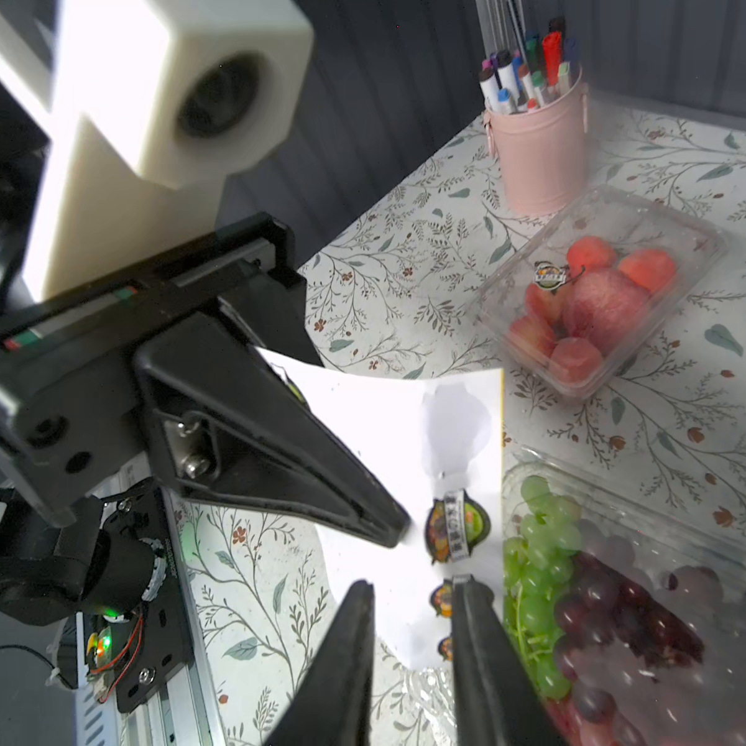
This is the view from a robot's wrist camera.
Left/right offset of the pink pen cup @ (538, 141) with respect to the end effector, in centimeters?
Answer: My estimate is 11.7 centimeters to the right.
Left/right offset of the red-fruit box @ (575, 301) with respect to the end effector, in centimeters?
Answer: My estimate is 11.9 centimeters to the right.
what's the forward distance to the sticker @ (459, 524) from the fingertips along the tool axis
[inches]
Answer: Something like 0.5 inches.
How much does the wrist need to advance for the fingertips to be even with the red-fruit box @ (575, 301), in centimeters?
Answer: About 24.8 centimeters.
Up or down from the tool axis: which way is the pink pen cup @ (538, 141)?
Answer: Move the gripper up.
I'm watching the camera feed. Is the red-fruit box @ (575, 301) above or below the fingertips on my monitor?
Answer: In the picture, the red-fruit box @ (575, 301) is above the fingertips.
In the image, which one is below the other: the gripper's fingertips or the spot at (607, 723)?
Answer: The spot at (607, 723) appears below the gripper's fingertips in the image.
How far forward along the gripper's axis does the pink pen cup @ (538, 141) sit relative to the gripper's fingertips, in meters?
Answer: About 0.409 meters.
